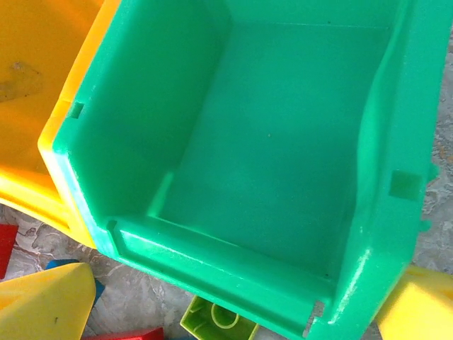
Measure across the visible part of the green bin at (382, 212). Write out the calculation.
True size ≈ 13.2 cm
Opposite edges: (49, 170), (434, 170)
Apparent size = 434 − 49 = 385 px
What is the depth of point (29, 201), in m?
0.159
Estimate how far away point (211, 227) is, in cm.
15.7
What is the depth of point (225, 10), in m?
0.179
